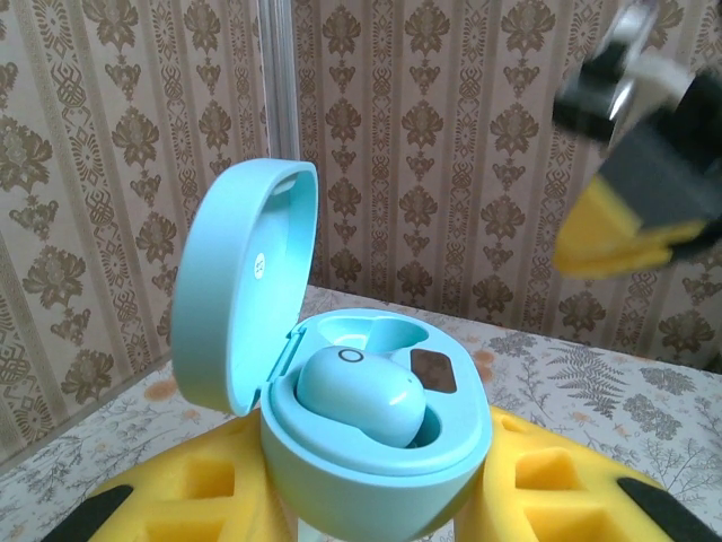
- Is the distance from the camera to the light blue charging case seen at (372,452) smaller than the distance from the camera to the surface at (413,287)?
- Yes.
- How much is the distance from the light blue charging case seen at (372,452) to the surface at (108,22)?
- 60.9 centimeters or so.
- For this image, is the camera closer to the surface at (275,102) or not, when compared with the surface at (196,193)?
- No.
- How far does the camera sit from the surface at (108,22)?
- I'd estimate 49.7 centimeters.
- Camera distance of the surface at (210,419)?
- Its depth is about 51.0 centimeters.
- Compare the surface at (188,405) with the surface at (556,504): which one is closer to the camera?
- The surface at (556,504) is in front.
